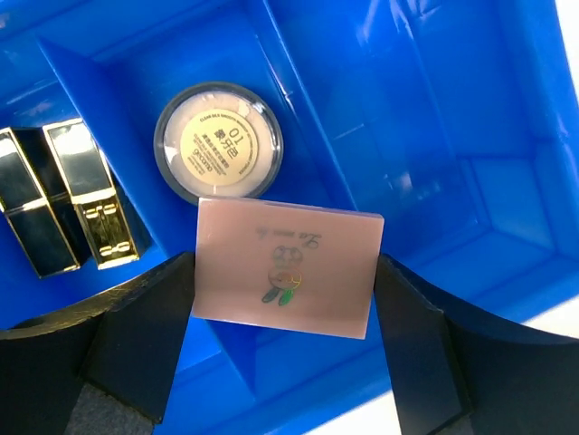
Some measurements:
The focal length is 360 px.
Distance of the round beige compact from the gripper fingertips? Roughly 0.069 m.
